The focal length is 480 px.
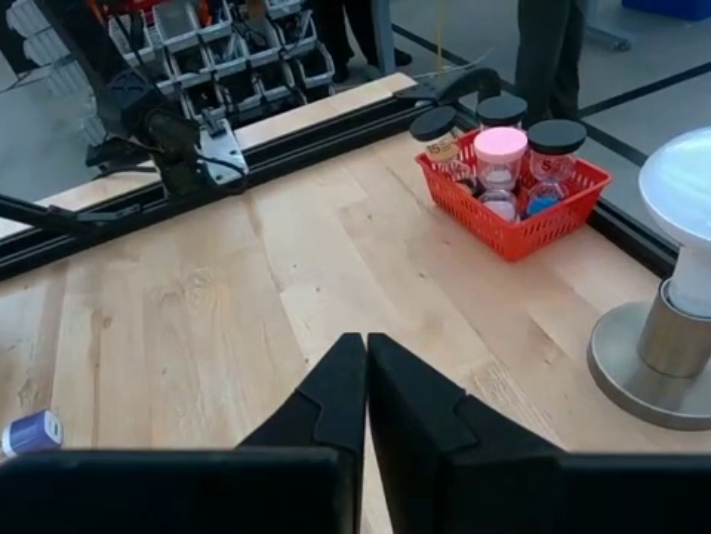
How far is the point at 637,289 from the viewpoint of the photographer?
41.7cm

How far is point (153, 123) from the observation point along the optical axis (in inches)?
21.00

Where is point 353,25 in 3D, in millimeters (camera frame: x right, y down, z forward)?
(-18, -1328, 2667)

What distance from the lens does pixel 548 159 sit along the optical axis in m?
0.433

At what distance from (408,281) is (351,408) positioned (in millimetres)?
400

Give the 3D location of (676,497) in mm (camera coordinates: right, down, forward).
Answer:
(24, 17, 37)

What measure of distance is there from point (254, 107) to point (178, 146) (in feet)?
5.967

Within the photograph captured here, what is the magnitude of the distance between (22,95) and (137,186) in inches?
155.00

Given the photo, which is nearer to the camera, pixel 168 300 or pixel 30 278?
pixel 168 300

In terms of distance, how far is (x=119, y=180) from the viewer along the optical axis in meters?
0.707

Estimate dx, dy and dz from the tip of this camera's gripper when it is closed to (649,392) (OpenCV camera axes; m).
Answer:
(0.192, 0.063, 0.223)

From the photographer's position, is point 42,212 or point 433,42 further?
point 433,42

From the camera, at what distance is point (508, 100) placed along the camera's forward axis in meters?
0.482

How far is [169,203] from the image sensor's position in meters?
0.610

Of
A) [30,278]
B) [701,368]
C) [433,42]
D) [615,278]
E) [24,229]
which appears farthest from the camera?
[433,42]

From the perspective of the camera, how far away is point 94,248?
59.7 cm

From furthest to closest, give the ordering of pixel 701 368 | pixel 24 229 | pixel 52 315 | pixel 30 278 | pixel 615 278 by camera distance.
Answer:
1. pixel 24 229
2. pixel 30 278
3. pixel 52 315
4. pixel 615 278
5. pixel 701 368

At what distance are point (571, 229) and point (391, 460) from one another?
43.8 cm

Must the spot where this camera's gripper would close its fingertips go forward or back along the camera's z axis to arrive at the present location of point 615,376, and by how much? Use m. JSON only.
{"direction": "forward", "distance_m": 0.236}

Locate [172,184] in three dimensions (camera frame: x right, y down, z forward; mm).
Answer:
(-235, -105, 600)

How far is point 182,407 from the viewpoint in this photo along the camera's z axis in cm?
39.9

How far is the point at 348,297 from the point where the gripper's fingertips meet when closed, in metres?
0.353

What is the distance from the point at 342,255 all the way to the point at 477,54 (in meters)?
2.611

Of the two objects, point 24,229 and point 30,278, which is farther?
point 24,229

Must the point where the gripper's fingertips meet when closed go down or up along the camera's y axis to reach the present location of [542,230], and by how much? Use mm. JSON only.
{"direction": "up", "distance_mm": 52}

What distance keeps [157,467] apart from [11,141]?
3.779m

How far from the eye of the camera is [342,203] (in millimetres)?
575
